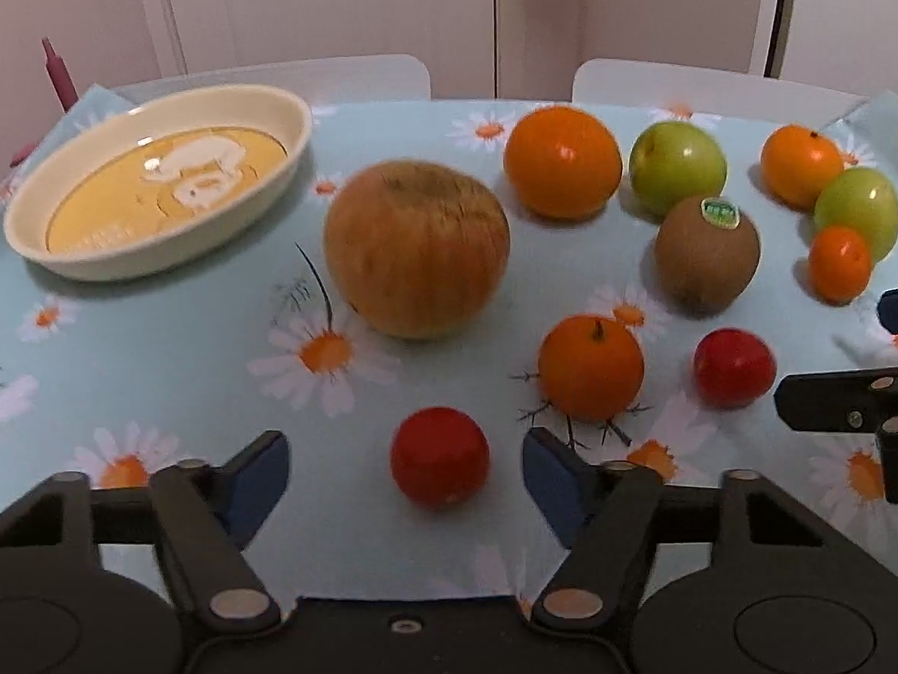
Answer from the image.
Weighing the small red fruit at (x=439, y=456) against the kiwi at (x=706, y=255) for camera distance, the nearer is the small red fruit.
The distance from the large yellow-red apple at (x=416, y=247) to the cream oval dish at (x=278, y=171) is 4.6 in.
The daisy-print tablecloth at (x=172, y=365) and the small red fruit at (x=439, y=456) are 5.2 in apart.
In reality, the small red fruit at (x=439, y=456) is 1.2 in wide.
